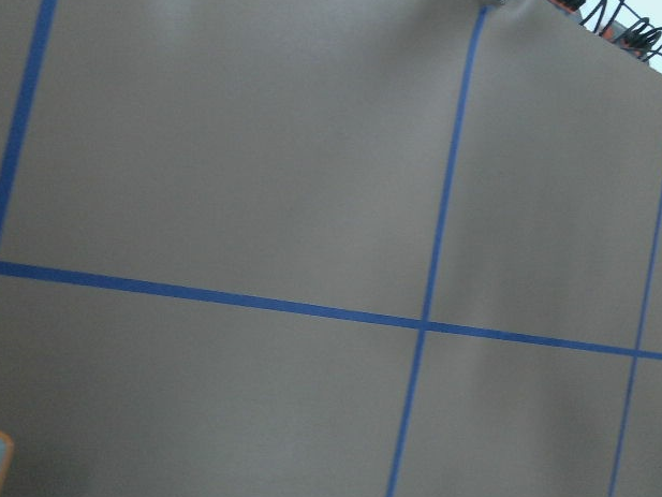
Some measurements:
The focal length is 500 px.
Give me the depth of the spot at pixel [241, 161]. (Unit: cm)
44.3 cm.
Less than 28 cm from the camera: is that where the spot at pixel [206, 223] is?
No.
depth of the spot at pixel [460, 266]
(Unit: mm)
569 mm.
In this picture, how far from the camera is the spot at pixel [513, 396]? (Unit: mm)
619 mm.
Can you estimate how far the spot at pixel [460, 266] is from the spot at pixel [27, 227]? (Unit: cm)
42.6 cm.
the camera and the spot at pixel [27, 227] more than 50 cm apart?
No.
